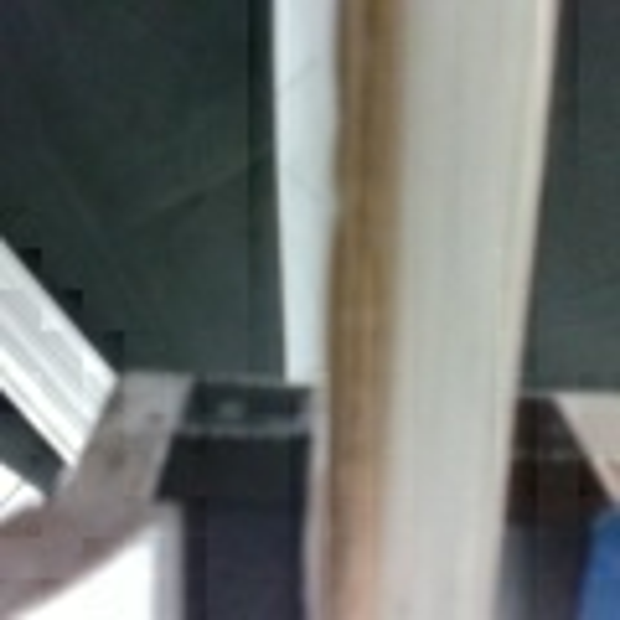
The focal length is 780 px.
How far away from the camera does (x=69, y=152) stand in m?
0.625

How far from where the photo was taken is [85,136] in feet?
2.004

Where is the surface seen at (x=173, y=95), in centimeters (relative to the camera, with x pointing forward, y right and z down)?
(56.1, -11.5, -17.0)

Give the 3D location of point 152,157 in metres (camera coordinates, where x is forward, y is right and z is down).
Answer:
(0.598, -0.139, -0.135)

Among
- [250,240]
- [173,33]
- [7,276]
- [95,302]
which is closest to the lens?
[7,276]

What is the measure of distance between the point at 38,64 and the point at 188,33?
13.6 cm

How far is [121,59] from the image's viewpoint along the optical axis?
0.561m

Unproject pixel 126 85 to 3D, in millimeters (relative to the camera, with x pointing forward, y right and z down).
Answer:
(571, -151, -180)

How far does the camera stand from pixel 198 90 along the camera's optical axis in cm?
55.2

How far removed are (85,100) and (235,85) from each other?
0.425ft

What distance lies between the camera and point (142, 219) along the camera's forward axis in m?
0.636

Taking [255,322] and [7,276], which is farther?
[255,322]

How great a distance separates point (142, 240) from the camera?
0.648 meters

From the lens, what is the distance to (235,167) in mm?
579

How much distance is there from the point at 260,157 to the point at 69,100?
0.516 feet

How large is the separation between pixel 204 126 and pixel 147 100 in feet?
0.151

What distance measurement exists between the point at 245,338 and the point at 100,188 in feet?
0.554

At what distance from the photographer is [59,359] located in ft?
1.534

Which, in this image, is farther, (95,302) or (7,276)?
(95,302)

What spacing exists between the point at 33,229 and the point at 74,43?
7.12 inches

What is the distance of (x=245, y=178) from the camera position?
0.581 meters

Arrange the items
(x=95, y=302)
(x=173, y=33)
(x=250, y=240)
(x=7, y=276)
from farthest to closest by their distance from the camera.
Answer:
1. (x=95, y=302)
2. (x=250, y=240)
3. (x=173, y=33)
4. (x=7, y=276)

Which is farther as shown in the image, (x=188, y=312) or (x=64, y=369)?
(x=188, y=312)
